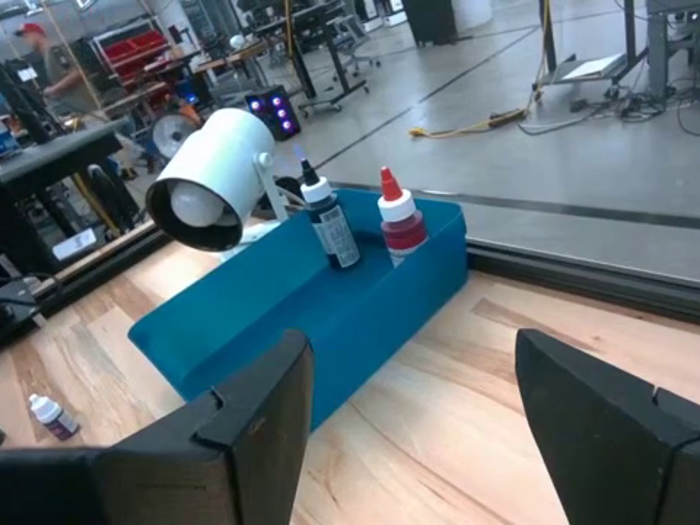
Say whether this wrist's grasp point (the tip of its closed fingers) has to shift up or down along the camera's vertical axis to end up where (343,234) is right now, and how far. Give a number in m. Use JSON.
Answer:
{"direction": "up", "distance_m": 0.048}

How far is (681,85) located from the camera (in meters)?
2.607

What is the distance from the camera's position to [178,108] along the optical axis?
14.440 ft

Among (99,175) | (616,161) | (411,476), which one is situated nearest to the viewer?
(411,476)

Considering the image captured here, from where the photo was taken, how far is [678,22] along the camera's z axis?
8.240 feet

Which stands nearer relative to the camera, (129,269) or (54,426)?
(54,426)

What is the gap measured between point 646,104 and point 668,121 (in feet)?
0.875

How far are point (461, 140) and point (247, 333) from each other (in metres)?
2.926

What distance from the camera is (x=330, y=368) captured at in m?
0.324

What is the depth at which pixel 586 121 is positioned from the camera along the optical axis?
8.939ft

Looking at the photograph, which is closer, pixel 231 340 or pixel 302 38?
pixel 231 340

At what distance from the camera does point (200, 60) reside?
169.82 inches

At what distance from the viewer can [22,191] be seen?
3.750ft

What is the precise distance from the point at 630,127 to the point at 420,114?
5.336ft

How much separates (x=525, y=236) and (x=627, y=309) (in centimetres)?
175.8

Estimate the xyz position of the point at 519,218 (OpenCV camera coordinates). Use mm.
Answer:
(774, -202, 2119)

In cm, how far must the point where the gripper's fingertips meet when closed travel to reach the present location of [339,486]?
21.7

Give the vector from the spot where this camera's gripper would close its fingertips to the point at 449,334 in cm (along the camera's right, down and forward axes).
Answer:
(6.3, 3.7, 25.8)

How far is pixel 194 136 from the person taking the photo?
560mm

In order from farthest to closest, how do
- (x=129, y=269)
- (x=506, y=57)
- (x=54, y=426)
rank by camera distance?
(x=506, y=57) > (x=129, y=269) > (x=54, y=426)

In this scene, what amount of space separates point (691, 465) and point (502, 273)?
1.176ft

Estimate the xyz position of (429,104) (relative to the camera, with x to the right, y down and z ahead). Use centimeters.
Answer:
(65.4, -129.3, 384.8)

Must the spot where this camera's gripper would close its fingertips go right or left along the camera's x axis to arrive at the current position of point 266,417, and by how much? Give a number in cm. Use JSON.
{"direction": "left", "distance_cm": 2.8}

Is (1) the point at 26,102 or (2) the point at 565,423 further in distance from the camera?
(1) the point at 26,102

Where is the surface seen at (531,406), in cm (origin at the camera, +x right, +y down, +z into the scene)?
(3.7, 2.9, 9.5)

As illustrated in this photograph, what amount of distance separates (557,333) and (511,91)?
3.645 m

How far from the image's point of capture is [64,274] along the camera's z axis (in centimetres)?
74.9
